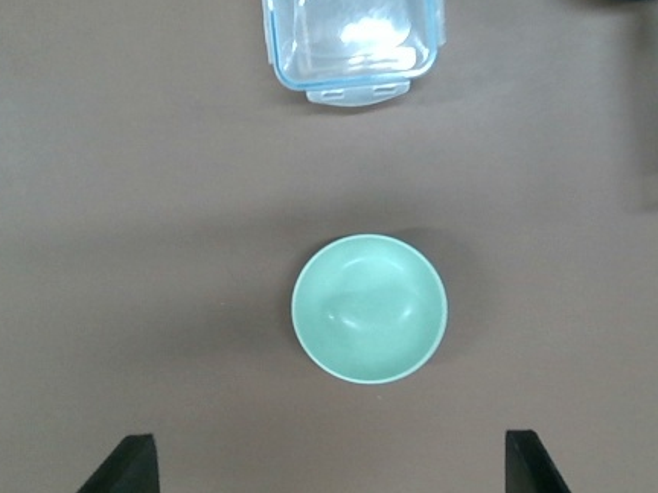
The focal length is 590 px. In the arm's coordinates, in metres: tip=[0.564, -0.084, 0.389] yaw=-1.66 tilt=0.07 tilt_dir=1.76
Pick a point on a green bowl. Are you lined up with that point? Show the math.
Green bowl: at (367, 311)
Going straight down, the gripper lands at: (380, 239)
Error right in the image: about -0.014 m
Error up in the image: about -0.072 m
Image right, in the arm's axes = (cos(yaw), sin(yaw)) = (cos(-1.66), sin(-1.66)) = (-0.089, -0.996)
Image up, in the arm's axes = (-sin(yaw), cos(yaw)) = (0.996, -0.089)
Move = error right * image right + error up * image up = -0.014 * (-0.089, -0.996) + (-0.072) * (0.996, -0.089) = (-0.070, 0.020) m
New position = tip + move = (0.564, -0.084) + (-0.070, 0.020) = (0.494, -0.064) m
Length of the move = sqrt((-0.070)^2 + 0.020^2) = 0.073 m
Lined up (within 0.02 m)? 0.073 >= 0.02, so no
